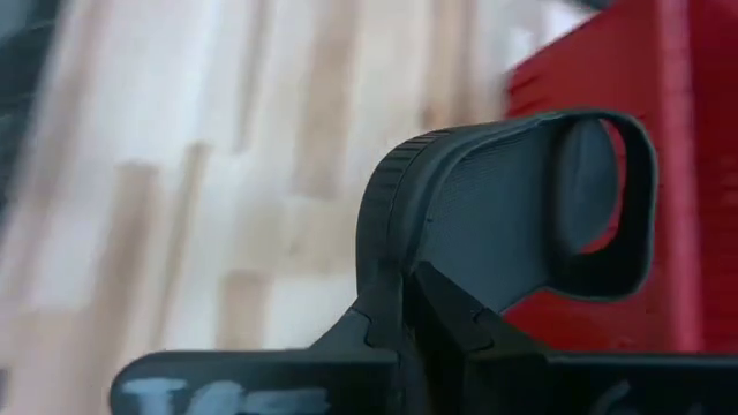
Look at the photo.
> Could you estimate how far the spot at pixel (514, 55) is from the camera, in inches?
About 20.2 inches.
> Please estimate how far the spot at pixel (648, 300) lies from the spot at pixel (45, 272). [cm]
About 43.6 centimeters.
